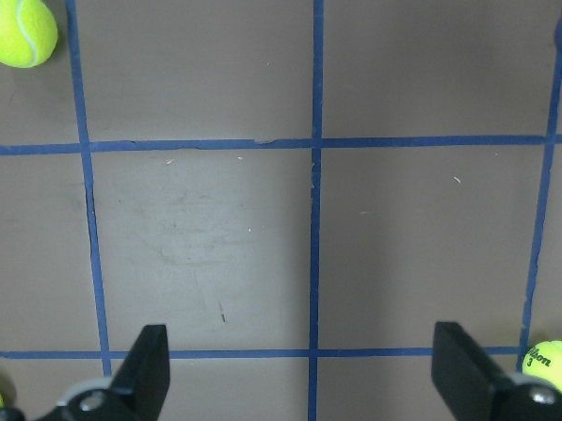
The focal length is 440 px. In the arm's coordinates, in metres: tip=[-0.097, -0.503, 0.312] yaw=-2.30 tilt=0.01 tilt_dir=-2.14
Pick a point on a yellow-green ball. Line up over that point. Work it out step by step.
Yellow-green ball: at (14, 30)
Where the gripper would land: (282, 200)
Offset right in the image ≈ -0.230 m
Offset up in the image ≈ 0.162 m
Image right, in the arm's axes = (cos(yaw), sin(yaw)) = (cos(-2.30), sin(-2.30)) = (-0.666, -0.746)
Image up, in the arm's axes = (-sin(yaw), cos(yaw)) = (0.746, -0.666)
Move = offset right × image right + offset up × image up = -0.230 × (-0.666, -0.746) + 0.162 × (0.746, -0.666) = (0.274, 0.064) m
Goal = tip + move = (-0.097, -0.503) + (0.274, 0.064) = (0.177, -0.439) m
Length of the move = √(0.274² + 0.064²) = 0.281 m
Lined up before the move (within 0.02 m)? 0.281 ≥ 0.02, so no
